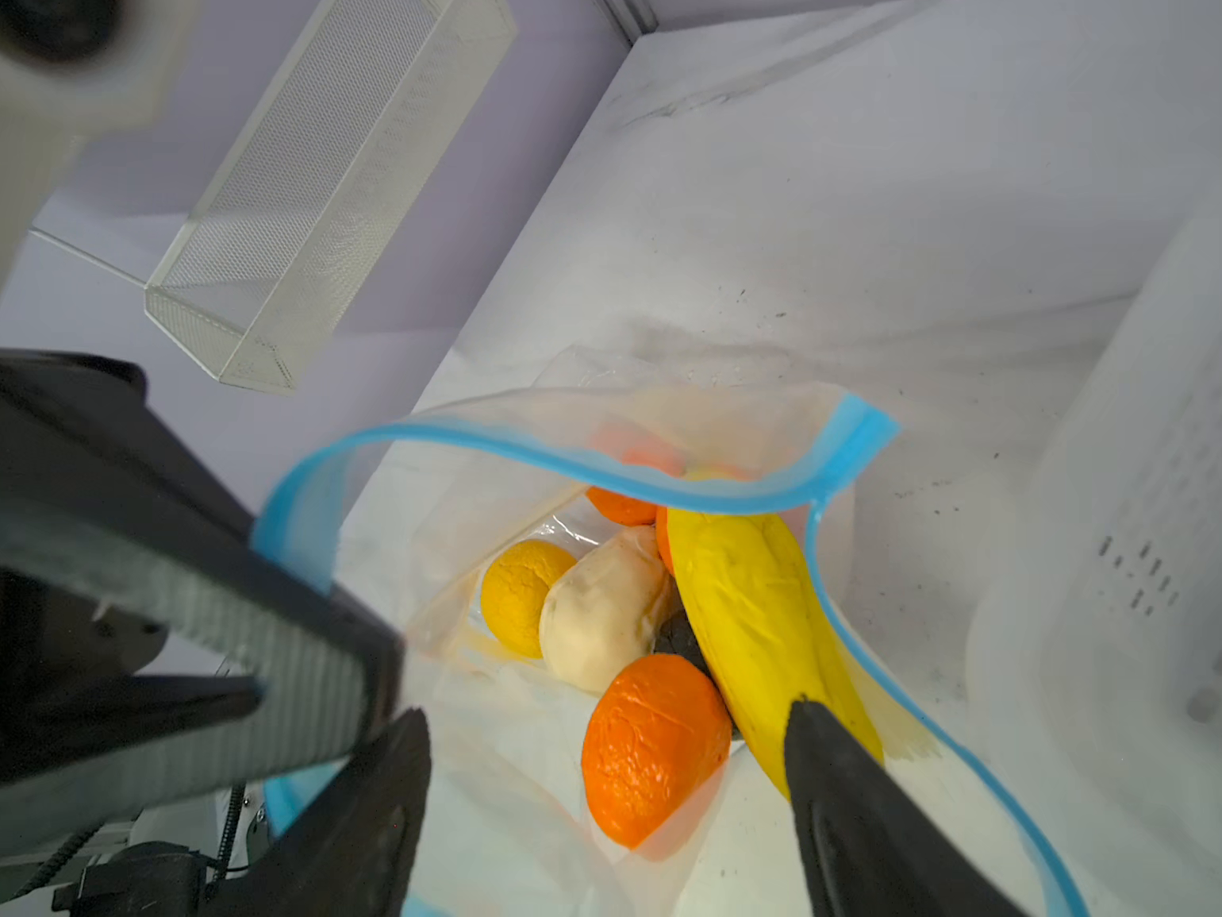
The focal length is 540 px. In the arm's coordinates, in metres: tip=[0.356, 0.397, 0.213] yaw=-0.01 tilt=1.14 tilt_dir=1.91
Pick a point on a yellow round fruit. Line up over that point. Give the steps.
Yellow round fruit: at (532, 564)
Going straight down, the gripper lands at: (866, 756)
Offset right in the picture: about -0.146 m
Offset up in the picture: about 0.093 m
Picture right, in the arm's axes = (cos(yaw), sin(yaw)) = (cos(-0.01), sin(-0.01)) = (1.000, -0.010)
Picture up, in the arm's axes = (-sin(yaw), cos(yaw)) = (0.010, 1.000)
Move = offset right * picture right + offset up * picture up = -0.146 * (1.000, -0.010) + 0.093 * (0.010, 1.000) = (-0.145, 0.094) m
Goal = tip + move = (0.356, 0.397) + (-0.145, 0.094) = (0.211, 0.491) m
Distance to move = sqrt((-0.145)^2 + 0.094^2) = 0.173 m
Lined up before moving (within 0.02 m)? 0.173 >= 0.02, so no
